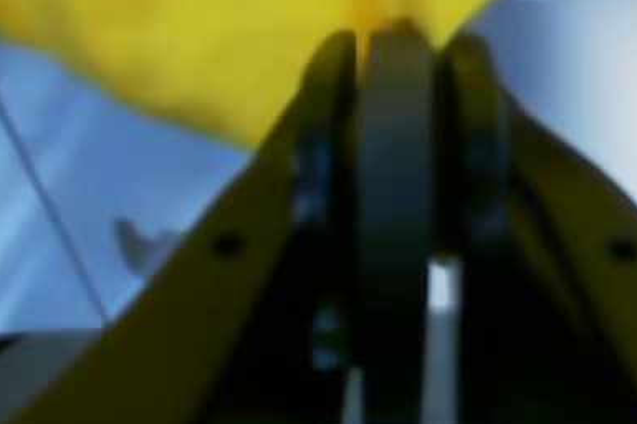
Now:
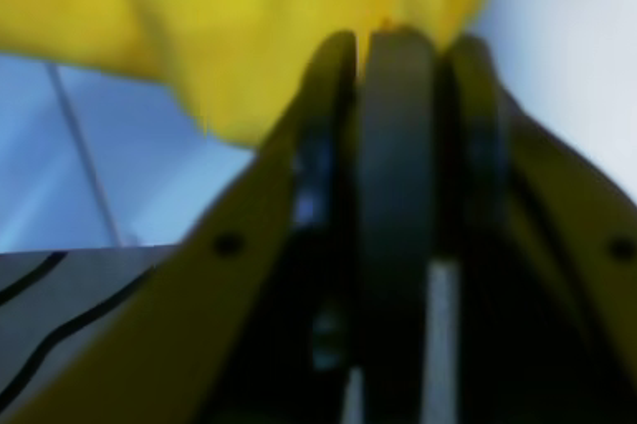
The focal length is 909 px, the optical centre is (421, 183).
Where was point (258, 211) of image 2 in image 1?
on the gripper
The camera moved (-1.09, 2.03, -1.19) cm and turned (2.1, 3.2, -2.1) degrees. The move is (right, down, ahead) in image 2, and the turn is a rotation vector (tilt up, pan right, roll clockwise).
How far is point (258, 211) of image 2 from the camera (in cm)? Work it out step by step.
Match in image 1: it moves with the camera, so can't triangulate
Depth by eye ≈ 8.5 cm
